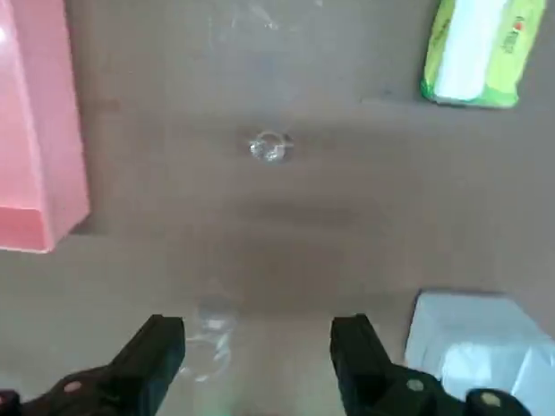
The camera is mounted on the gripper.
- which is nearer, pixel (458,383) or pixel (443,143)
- Pixel (443,143) is nearer the lens.
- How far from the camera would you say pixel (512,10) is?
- Roughly 13.0 inches from the viewpoint.
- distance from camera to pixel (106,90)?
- Pixel (106,90) sits about 17.6 inches away.
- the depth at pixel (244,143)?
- Looks like 18.1 inches.
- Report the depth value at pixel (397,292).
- Estimated at 20.6 inches.
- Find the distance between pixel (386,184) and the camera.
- The camera is 18.4 inches from pixel (386,184).
